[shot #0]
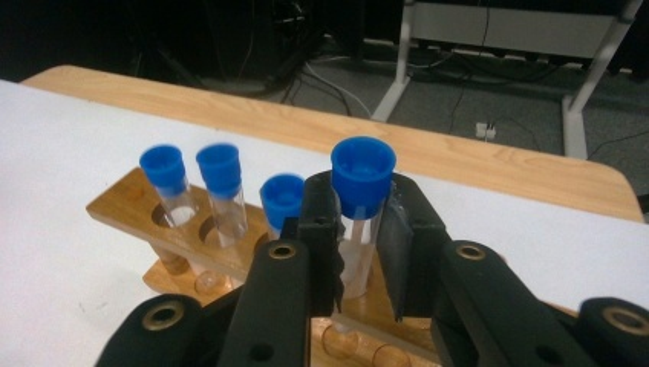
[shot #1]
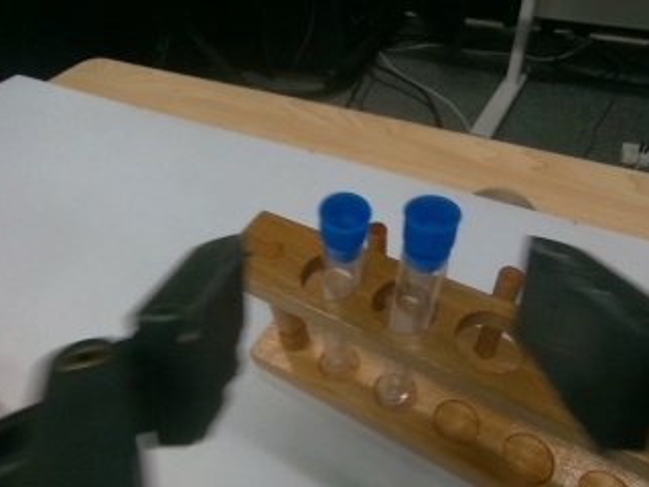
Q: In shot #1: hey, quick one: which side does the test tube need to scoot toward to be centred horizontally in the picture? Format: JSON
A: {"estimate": "left"}
